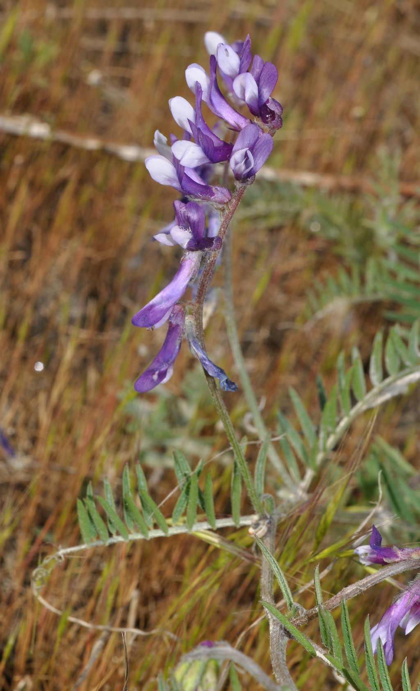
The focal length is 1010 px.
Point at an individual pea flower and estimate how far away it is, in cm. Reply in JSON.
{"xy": [164, 354], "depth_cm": 16.3}
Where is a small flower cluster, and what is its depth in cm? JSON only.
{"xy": [198, 189], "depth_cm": 15.9}
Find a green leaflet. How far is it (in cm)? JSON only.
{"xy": [277, 574], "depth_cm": 16.1}
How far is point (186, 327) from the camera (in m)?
0.164
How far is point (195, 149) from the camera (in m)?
0.157
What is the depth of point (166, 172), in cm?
16.2
